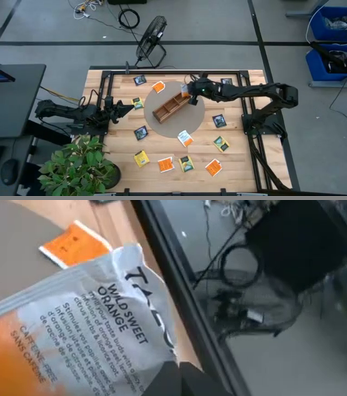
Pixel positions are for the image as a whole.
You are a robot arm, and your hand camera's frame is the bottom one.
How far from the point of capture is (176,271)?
1.225 feet

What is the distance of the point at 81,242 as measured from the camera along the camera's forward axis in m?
0.32

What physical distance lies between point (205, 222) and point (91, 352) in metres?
2.23

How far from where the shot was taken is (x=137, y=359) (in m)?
0.10

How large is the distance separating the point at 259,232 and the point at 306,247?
14.58 inches

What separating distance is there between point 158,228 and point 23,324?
0.32 m

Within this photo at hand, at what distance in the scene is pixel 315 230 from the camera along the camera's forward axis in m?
1.98

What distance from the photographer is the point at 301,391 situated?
6.045 ft

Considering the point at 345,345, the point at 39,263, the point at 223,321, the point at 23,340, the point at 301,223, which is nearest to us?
the point at 23,340

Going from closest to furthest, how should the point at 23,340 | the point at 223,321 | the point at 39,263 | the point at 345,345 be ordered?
the point at 23,340
the point at 39,263
the point at 223,321
the point at 345,345

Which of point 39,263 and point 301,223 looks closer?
point 39,263

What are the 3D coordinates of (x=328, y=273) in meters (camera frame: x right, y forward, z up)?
(0.993, 1.991, 0.152)

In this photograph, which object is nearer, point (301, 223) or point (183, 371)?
point (183, 371)

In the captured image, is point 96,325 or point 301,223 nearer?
point 96,325

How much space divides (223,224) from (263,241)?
0.34 meters

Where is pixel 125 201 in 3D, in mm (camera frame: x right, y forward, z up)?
(-67, 417, 133)

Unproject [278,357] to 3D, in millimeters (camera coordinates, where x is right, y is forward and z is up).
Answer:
(664, 1898, -379)

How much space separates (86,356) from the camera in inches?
3.89

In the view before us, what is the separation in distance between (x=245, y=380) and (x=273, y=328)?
1.552ft

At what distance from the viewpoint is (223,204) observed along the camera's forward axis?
2548 millimetres

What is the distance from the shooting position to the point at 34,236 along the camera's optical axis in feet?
0.98

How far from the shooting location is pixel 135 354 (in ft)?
0.34
